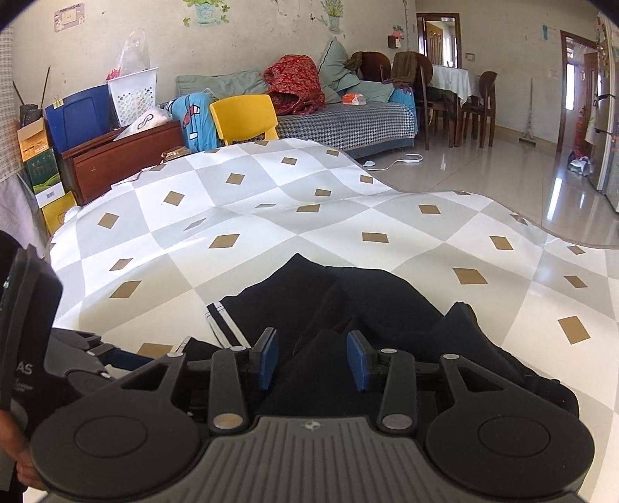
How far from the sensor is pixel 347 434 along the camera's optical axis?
5.3 centimetres

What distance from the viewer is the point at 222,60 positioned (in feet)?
4.54

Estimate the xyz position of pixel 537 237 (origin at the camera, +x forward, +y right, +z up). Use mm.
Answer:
(510, 518, 72)

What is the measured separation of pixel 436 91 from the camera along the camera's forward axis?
195.6 centimetres

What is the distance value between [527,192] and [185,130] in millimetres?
1999

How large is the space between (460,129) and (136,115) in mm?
2644

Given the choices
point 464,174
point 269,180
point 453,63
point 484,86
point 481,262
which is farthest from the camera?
point 453,63

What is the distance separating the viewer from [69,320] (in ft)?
1.12

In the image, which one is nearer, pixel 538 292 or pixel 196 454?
pixel 196 454

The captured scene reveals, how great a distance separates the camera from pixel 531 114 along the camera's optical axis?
2892mm

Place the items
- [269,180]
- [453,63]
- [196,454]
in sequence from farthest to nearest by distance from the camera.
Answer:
[453,63]
[269,180]
[196,454]

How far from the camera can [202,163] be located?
791mm

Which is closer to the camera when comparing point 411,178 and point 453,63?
point 411,178

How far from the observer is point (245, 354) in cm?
9.6

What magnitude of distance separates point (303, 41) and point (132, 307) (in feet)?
7.48

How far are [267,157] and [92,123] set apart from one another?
2.460ft

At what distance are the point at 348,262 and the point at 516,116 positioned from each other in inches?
183.55

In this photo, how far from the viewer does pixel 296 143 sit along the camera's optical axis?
1010 mm

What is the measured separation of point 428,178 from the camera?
1.53 metres

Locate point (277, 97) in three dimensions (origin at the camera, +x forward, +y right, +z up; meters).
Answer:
(1.356, -0.182, 0.927)

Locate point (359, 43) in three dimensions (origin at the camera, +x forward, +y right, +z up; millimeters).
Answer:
(2117, 459, 2156)

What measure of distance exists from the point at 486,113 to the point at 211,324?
10.071 feet

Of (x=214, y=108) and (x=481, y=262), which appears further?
(x=214, y=108)
